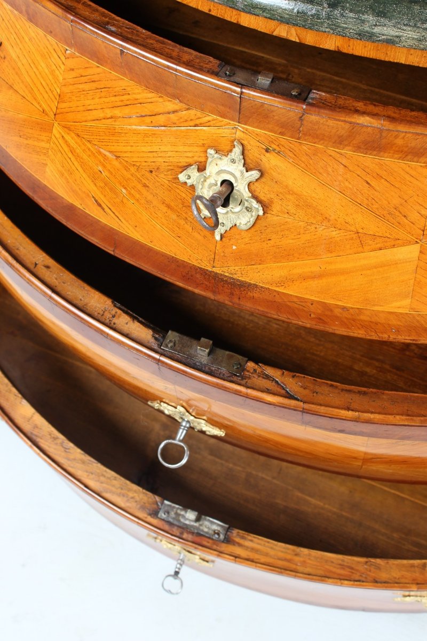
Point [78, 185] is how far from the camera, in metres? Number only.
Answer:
1.022
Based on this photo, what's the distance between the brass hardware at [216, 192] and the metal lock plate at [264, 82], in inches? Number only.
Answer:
4.1
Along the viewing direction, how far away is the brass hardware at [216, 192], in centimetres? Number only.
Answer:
92.6
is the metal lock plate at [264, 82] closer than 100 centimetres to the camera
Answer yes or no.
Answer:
Yes
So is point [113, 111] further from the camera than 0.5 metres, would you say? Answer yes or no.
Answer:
Yes
